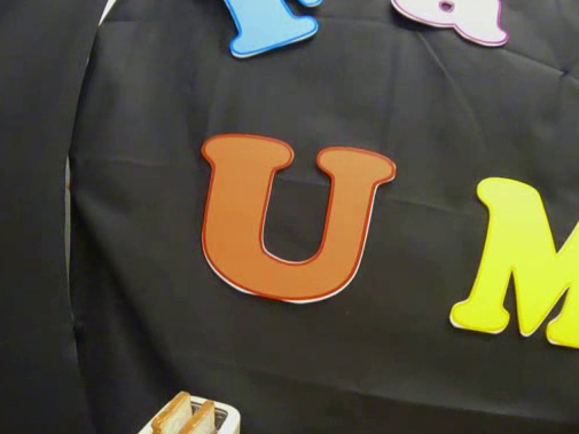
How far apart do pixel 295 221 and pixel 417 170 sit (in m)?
0.221

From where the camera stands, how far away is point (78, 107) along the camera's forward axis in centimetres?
59.8

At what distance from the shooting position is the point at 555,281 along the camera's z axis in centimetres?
51.0

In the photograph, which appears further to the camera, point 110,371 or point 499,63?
point 110,371

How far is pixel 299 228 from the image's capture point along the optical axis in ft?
1.934

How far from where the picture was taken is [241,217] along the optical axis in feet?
1.964

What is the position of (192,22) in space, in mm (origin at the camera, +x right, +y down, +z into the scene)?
(-179, -449, 608)

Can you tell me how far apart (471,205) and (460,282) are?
5.71 inches

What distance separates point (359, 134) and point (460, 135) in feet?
0.554

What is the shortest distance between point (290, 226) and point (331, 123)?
0.673ft

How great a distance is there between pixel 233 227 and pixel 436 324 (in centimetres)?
38.6

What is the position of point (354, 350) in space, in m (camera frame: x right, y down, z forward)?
(0.112, 0.251, 0.566)

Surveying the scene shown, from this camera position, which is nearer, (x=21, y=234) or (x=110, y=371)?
(x=21, y=234)

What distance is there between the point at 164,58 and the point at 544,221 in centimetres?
74.5

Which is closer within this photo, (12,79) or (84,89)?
(12,79)

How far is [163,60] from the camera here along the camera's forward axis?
609 millimetres

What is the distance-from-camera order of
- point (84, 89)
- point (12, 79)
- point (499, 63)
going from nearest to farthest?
point (12, 79), point (499, 63), point (84, 89)

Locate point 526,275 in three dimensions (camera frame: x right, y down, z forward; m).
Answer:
(0.405, 0.089, 0.523)

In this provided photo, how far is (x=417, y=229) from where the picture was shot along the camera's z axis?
0.563 meters

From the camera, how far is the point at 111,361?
0.637 metres

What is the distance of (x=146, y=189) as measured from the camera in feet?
1.998

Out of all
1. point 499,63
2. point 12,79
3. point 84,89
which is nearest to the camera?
point 12,79

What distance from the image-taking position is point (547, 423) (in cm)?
47.4
